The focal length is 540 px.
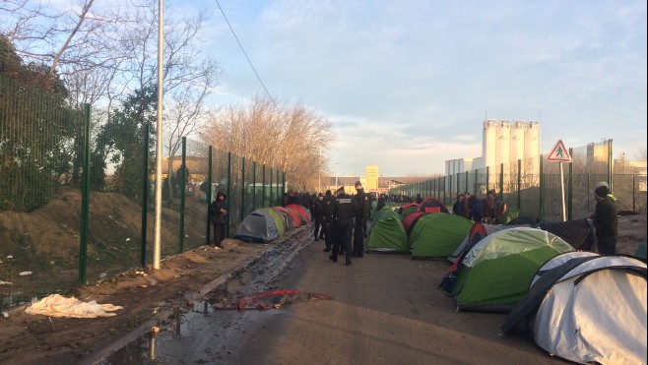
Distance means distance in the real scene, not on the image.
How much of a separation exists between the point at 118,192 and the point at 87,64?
6606mm

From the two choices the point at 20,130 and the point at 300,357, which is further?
the point at 20,130

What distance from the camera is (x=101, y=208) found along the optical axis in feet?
33.1

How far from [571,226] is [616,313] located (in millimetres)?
5989

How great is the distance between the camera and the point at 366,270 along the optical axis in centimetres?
1241

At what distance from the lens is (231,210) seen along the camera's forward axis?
63.8 feet

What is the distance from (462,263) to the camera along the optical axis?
9.32 meters

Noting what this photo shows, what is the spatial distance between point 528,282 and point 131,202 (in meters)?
7.84

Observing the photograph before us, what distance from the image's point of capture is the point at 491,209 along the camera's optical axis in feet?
60.1

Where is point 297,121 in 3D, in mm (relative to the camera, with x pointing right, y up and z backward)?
(-2389, 5590, -49438)

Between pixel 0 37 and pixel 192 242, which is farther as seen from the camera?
pixel 192 242

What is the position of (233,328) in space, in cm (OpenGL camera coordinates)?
(-118, -191, -707)

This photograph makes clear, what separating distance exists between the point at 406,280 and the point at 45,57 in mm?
10741

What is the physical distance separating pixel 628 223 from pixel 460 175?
16171mm

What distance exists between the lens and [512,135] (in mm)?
54500

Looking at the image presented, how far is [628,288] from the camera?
18.6 ft

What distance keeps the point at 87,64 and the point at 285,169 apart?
3366 cm

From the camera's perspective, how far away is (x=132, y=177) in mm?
11078

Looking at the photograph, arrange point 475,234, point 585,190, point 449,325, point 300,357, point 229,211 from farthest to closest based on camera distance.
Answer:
point 585,190, point 229,211, point 475,234, point 449,325, point 300,357

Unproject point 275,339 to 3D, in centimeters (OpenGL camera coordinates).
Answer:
(-58, -188, -645)

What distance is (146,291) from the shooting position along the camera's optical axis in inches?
365

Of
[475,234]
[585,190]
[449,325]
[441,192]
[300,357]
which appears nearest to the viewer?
[300,357]

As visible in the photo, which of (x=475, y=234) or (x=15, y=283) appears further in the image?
(x=475, y=234)
